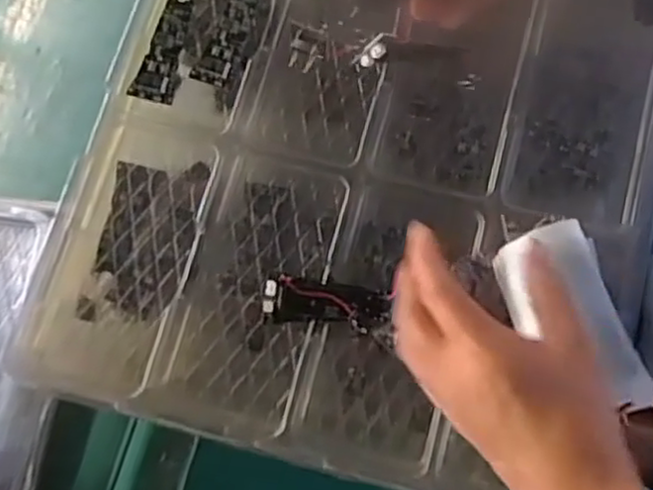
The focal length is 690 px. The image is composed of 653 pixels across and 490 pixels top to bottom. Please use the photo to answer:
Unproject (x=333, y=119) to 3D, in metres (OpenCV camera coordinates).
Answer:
(0.007, -0.093, 0.504)

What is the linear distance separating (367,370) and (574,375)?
193 millimetres

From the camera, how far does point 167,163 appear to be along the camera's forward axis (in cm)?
54.3

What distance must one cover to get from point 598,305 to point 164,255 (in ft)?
0.98

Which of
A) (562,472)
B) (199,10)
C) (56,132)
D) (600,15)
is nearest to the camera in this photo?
(562,472)

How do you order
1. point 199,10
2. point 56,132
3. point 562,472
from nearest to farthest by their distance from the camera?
point 562,472 < point 199,10 < point 56,132

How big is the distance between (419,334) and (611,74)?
0.830 ft

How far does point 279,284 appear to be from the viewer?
0.49m

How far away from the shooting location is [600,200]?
0.46 metres

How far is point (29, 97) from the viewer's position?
25.50 inches

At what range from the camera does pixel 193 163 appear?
1.783ft

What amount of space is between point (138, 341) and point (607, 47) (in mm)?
393

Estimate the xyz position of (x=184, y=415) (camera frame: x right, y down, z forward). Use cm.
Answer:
(-8.7, 10.6, 49.9)

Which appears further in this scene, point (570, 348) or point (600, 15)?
point (600, 15)

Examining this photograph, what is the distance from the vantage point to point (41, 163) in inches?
25.21

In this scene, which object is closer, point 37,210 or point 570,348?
point 570,348

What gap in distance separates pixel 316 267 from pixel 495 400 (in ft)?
0.70

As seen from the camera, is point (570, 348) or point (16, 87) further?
point (16, 87)

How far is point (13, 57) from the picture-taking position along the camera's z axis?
2.120 feet

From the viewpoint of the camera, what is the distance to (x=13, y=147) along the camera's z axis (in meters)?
0.65

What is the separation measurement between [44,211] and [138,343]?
0.14 m

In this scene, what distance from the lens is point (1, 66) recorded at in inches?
26.06

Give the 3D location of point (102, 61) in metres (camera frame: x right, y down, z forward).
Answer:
(-0.199, -0.170, 0.652)
